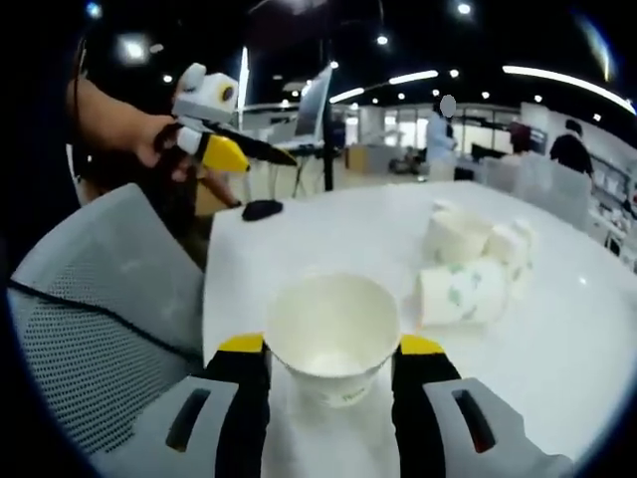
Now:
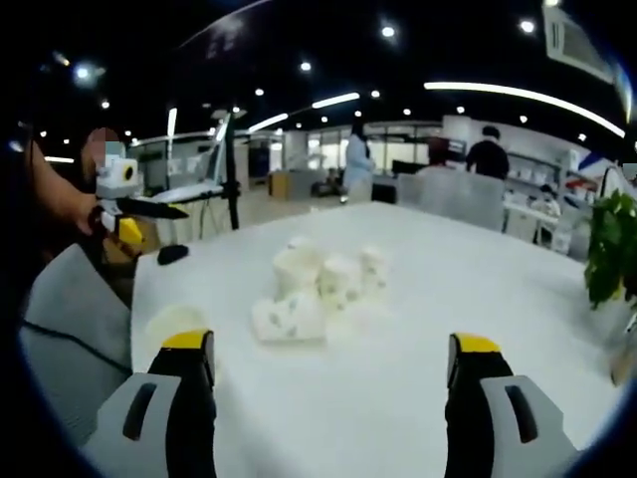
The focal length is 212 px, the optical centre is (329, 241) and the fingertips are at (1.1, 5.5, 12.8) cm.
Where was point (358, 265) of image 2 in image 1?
[522, 238]
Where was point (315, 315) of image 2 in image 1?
[500, 291]
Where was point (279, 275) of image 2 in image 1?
[441, 239]
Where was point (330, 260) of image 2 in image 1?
[497, 227]
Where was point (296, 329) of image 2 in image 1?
[475, 309]
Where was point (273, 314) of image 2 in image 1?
[454, 288]
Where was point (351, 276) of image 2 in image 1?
[519, 249]
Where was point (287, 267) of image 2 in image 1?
[456, 229]
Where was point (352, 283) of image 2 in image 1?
[520, 257]
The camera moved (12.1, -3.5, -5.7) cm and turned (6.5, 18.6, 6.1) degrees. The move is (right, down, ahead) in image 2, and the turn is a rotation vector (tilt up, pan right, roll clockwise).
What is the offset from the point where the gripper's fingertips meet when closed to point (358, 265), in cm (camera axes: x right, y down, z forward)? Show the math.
In image 1: (522, 238)
Lens distortion: too large to triangulate
Depth ≈ 29.3 cm
Right of the camera = (x − centre x) × depth / focal length = (358 − 329) × 29.3 / 212 = 4.0 cm
Down from the camera = (y − centre y) × depth / focal length = (265 − 241) × 29.3 / 212 = 3.3 cm
From the fingertips = (right, down, depth) − fingertips = (4.0, 3.3, 29.3) − (1.1, 5.5, 12.8) = (2.9, -2.2, 16.5) cm
Is that point where the fingertips would close? no
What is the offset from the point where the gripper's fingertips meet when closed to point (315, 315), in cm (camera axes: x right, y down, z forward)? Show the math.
In image 1: (500, 291)
Lens distortion: too large to triangulate
Depth ≈ 23.3 cm
Right of the camera ≈ -1.7 cm
Down from the camera ≈ 8.4 cm
From the fingertips = (right, down, depth) − fingertips = (-1.7, 8.4, 23.3) − (1.1, 5.5, 12.8) = (-2.8, 2.9, 10.5) cm
Is that point where the fingertips would close? no
